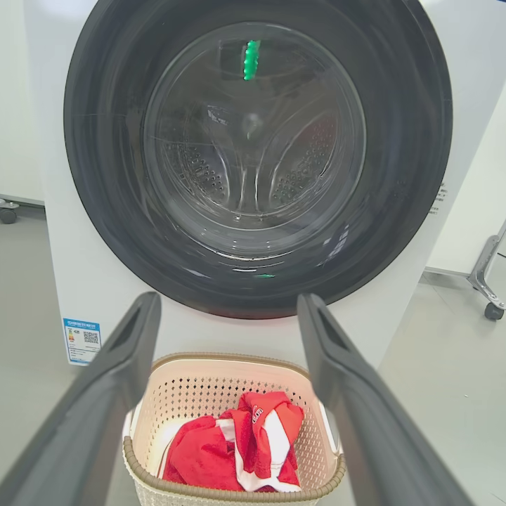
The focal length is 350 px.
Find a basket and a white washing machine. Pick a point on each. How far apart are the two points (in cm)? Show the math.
Basket: pixel (198, 384), depth ≈ 60.0 cm
White washing machine: pixel (261, 125), depth ≈ 48.4 cm
Offset in the image plane ≈ 41.4 cm
Depth offset = 60.0 - 48.4 = 11.6 cm
Straight-line distance = √(offset in the image plane² + depth offset²) = √(41.4² + 11.6²) = 43.0 cm
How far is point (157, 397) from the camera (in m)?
0.571
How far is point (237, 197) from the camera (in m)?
0.536
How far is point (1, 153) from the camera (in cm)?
113.8
